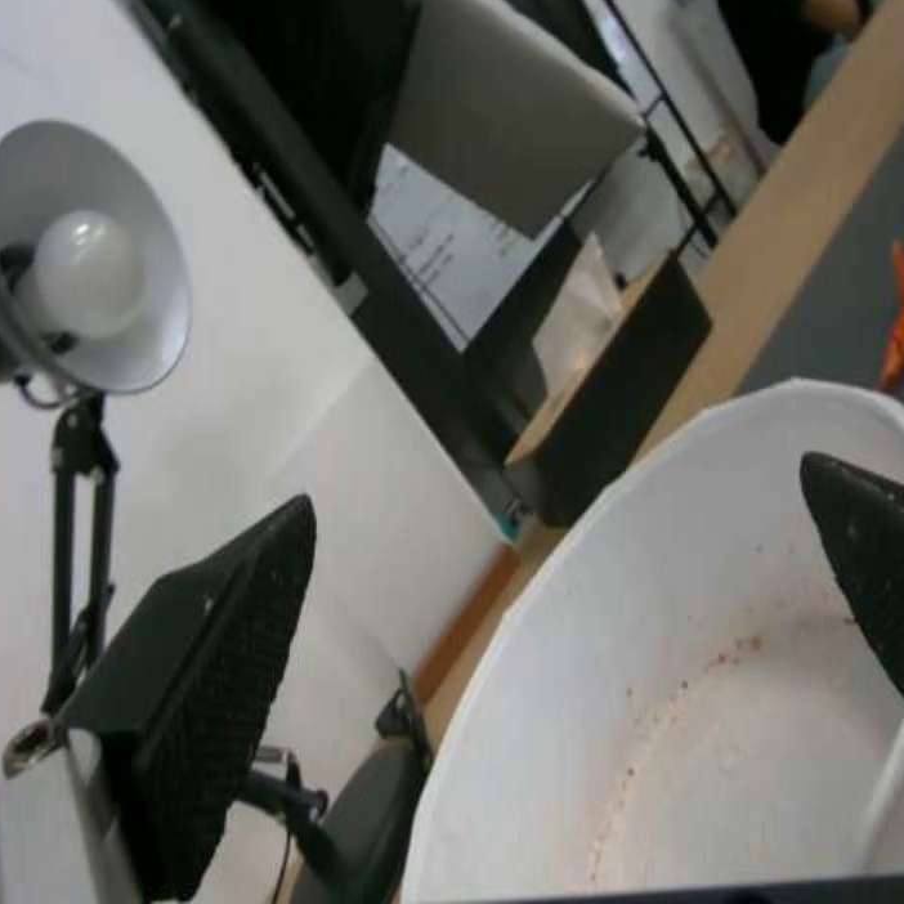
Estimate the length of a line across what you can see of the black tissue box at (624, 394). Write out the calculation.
Real size: about 8.3 cm
Edge pixels: (588, 367), (656, 418)
Apparent size = sqrt((656 - 588)^2 + (418 - 367)^2) = 85 px
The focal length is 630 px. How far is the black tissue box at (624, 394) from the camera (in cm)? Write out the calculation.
Distance = focal length * real size / apparent size = 630 * 8.3 / 85 = 61.5 cm
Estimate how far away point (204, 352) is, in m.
0.664
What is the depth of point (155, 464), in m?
0.661
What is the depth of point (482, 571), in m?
0.733
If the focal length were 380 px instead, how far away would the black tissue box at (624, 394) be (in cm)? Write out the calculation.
Distance = focal length * real size / apparent size = 380 * 8.3 / 85 = 37.1 cm
